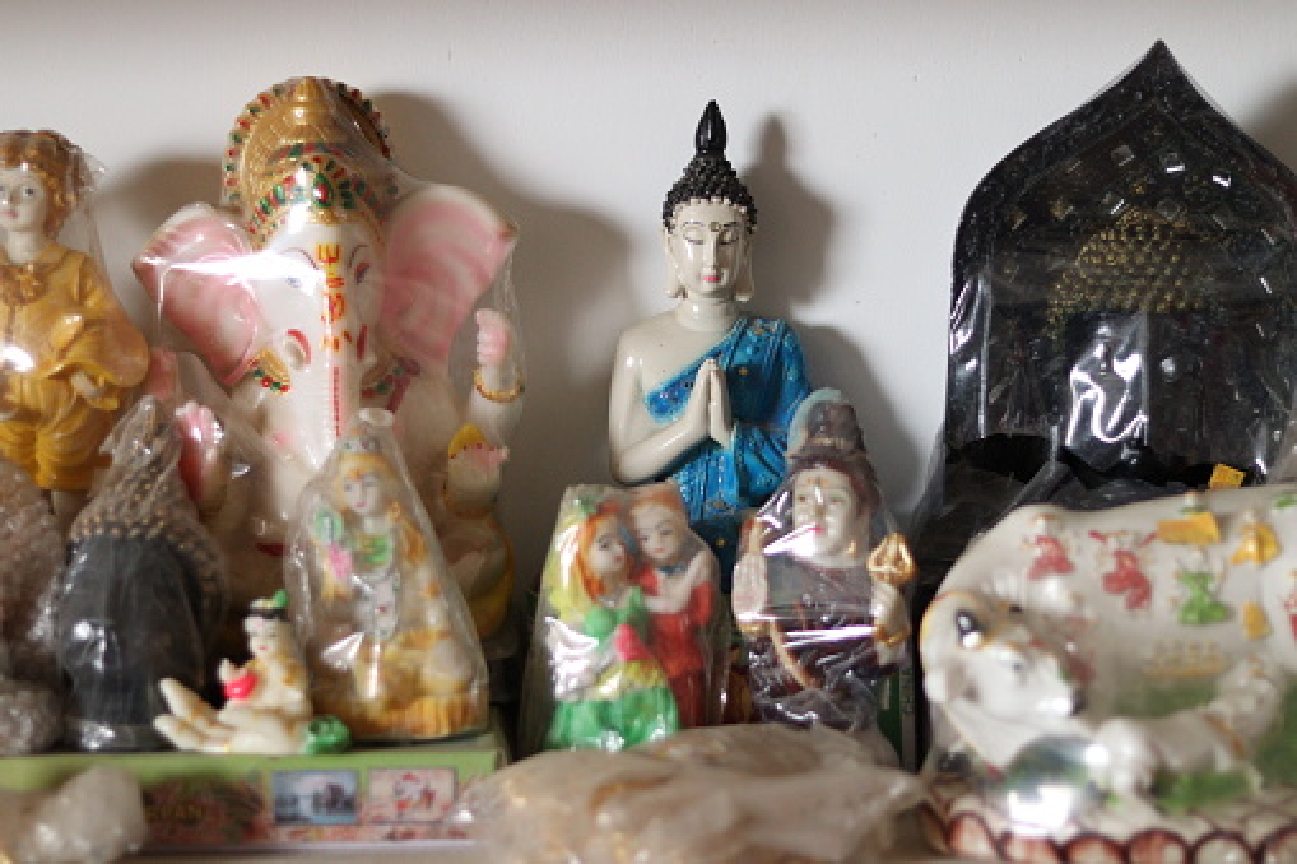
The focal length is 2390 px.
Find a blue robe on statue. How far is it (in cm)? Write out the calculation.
Pixel: (755, 429)
Edge pixels: (724, 590), (765, 319)
Size in the image = √((765 − 724)² + (590 − 319)²) = 274 px
Physical size ≈ 11.9 cm
Depth = focal length × physical size ÷ size in the image = 2390 × 11.9 ÷ 274 = 103.8 cm
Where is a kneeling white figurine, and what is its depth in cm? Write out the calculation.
Pixel: (256, 699)
Edge pixels: (166, 737), (307, 676)
Size in the image = √((307 − 166)² + (737 − 676)²) = 154 px
Physical size ≈ 5.8 cm
Depth = focal length × physical size ÷ size in the image = 2390 × 5.8 ÷ 154 = 90.0 cm
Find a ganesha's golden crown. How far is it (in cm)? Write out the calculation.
Pixel: (309, 159)
Edge pixels: (225, 169), (388, 149)
Size in the image = √((388 − 225)² + (169 − 149)²) = 164 px
Physical size ≈ 7.0 cm
Depth = focal length × physical size ÷ size in the image = 2390 × 7.0 ÷ 164 = 102.0 cm
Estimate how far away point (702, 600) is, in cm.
95.5
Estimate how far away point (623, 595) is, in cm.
94.8
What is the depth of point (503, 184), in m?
1.084
